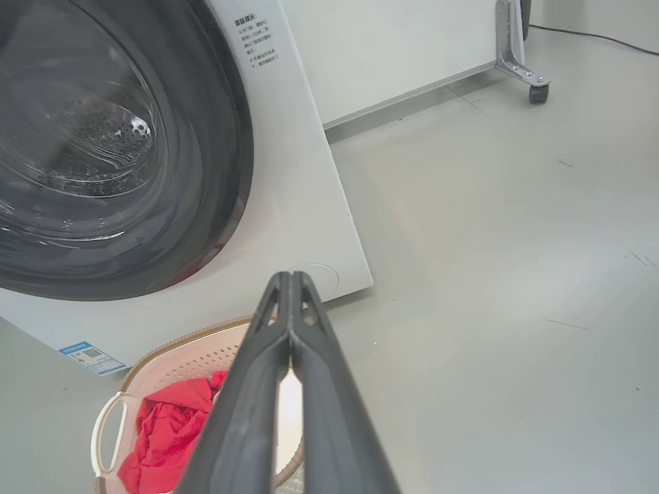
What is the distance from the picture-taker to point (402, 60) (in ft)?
3.206

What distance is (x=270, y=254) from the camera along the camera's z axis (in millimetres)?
532

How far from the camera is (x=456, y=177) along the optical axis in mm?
834

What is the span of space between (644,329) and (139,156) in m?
0.718

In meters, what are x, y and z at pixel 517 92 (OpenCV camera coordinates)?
(0.531, -0.434, 1.026)

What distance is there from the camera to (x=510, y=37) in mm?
988

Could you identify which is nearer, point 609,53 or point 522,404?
point 522,404

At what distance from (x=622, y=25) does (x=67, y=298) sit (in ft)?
5.343

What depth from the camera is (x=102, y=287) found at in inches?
18.56

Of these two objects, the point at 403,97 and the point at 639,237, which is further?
the point at 403,97

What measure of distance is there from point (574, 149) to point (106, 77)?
34.53 inches

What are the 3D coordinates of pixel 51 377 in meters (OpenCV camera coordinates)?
(-0.693, 0.324, 0.764)

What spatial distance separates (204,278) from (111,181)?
0.190 metres

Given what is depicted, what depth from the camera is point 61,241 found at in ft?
1.476

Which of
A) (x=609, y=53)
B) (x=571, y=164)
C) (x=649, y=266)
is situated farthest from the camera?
(x=609, y=53)

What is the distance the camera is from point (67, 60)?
0.368 meters

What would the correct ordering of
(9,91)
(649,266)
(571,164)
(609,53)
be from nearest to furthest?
(9,91), (649,266), (571,164), (609,53)

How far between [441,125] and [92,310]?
986 millimetres

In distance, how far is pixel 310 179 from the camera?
469 millimetres

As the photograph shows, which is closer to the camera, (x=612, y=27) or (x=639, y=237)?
(x=639, y=237)

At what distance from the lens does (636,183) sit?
657 mm

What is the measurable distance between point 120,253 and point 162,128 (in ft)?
0.610

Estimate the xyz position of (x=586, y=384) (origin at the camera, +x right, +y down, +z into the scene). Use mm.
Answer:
(331, 178, 441)
